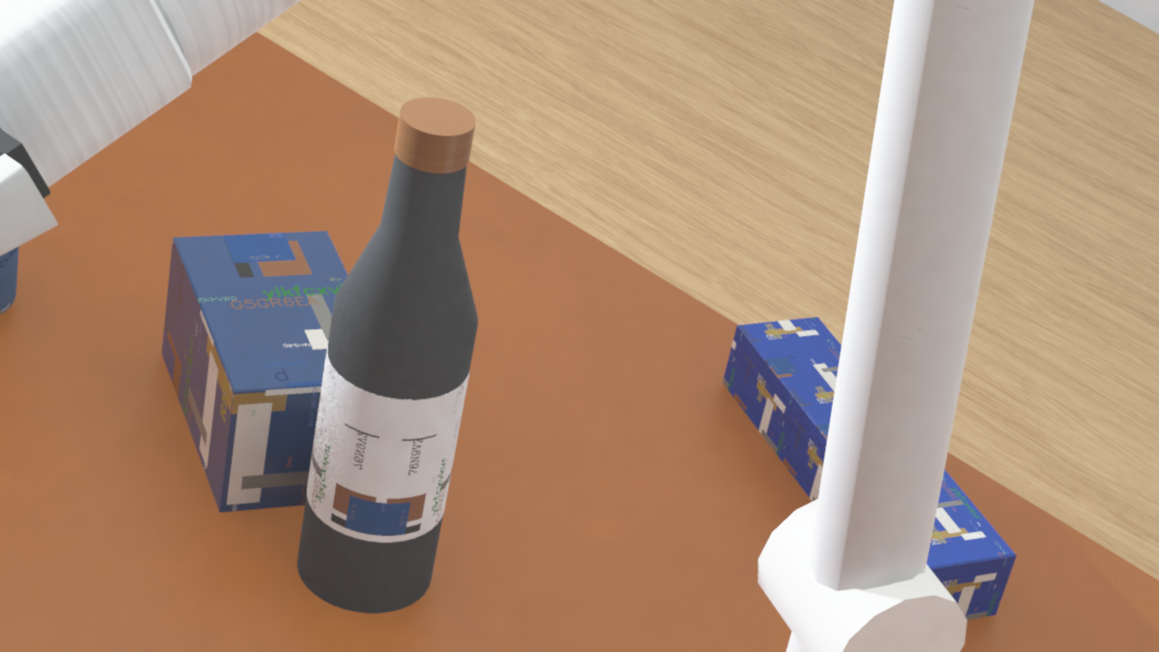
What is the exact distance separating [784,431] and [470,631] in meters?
0.218

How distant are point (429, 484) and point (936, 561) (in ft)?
0.777

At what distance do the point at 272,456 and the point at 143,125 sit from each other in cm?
34.3

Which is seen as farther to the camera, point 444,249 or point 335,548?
point 335,548

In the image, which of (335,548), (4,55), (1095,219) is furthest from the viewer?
(1095,219)

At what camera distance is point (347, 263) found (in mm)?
1283

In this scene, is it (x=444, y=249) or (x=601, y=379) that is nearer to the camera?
(x=444, y=249)

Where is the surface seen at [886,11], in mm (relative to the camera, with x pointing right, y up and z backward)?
(445, 456, -3532)

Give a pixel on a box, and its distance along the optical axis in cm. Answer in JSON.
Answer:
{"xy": [252, 357], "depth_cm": 108.0}

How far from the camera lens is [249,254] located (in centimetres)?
114.8

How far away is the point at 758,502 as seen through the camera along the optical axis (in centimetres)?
117.2

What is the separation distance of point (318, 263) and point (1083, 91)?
2.437 m

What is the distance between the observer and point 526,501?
3.743 ft

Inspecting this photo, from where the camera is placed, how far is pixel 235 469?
1082mm

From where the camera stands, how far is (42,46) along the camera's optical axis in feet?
2.140

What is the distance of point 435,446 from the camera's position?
3.332 ft

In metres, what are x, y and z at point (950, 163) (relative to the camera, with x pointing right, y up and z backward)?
(0.121, 0.053, -0.798)

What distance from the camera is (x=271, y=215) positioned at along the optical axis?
1308 mm
